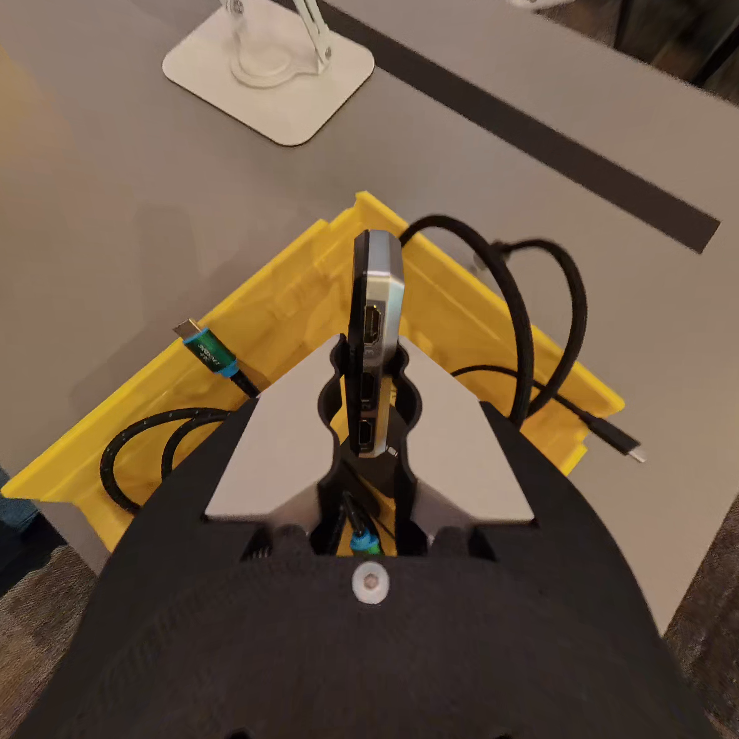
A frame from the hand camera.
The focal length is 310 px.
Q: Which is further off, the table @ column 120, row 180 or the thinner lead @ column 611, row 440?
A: table
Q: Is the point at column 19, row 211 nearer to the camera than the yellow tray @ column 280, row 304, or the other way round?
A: yellow tray @ column 280, row 304
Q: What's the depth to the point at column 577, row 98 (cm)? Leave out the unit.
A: 35.2
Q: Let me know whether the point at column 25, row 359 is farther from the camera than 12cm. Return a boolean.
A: true
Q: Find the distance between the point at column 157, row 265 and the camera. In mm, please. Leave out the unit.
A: 319
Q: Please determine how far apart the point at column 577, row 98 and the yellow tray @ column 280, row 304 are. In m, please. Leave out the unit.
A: 0.419
